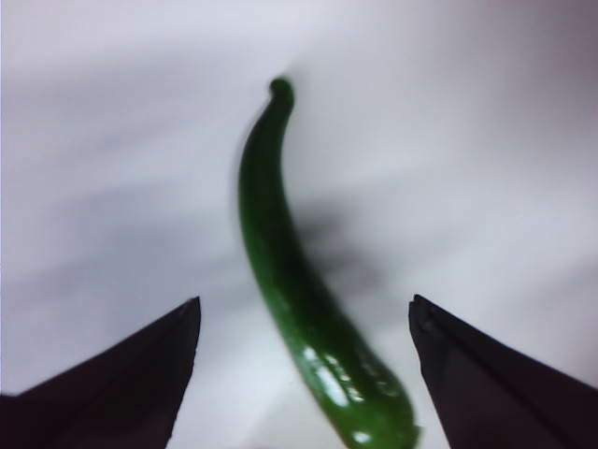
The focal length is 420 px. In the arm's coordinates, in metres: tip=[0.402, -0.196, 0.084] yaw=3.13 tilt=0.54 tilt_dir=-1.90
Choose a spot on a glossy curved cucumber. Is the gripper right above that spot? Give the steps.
Glossy curved cucumber: pixel (299, 290)
Going straight down, the gripper lands at: (291, 307)
Error right in the image ≈ 0.004 m
Error up in the image ≈ 0.006 m
Image right, in the arm's axes = (cos(yaw), sin(yaw)) = (cos(3.13), sin(3.13)) = (-1.000, 0.012)
Image up, in the arm's axes = (-sin(yaw), cos(yaw)) = (-0.012, -1.000)
Move = error right · image right + error up · image up = 0.004 · (-1.000, 0.012) + 0.006 · (-0.012, -1.000) = (-0.004, -0.006) m
New position = tip + move = (0.402, -0.196) + (-0.004, -0.006) = (0.398, -0.202) m
Length of the move = √((-0.004)² + (-0.006)²) = 0.007 m
Lined up (within 0.02 m)? 0.007 < 0.02, so yes
